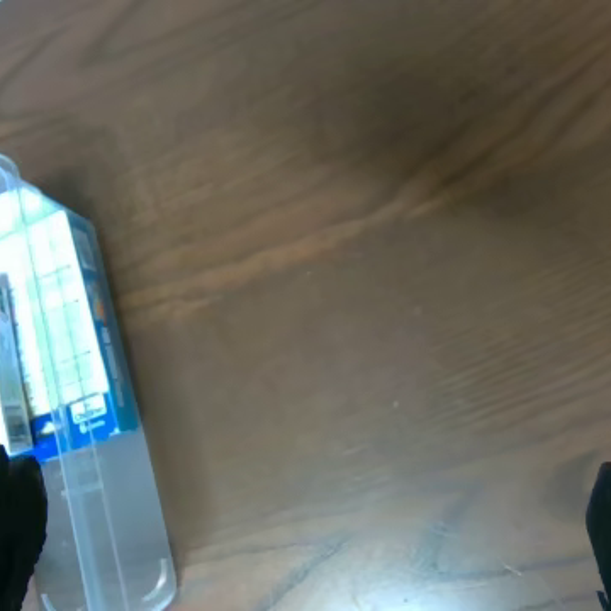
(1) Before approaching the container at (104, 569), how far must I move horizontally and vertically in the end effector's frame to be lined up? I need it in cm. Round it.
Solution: Aligning the claw with the container at (104, 569) in the gripper frame takes 13 cm to the left and 22 cm down.
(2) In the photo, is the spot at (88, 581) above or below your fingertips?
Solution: The spot at (88, 581) appears below the fingertips in the photo.
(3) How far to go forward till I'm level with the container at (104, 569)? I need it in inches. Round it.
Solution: Estimated 7 in.
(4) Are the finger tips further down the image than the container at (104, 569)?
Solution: No.
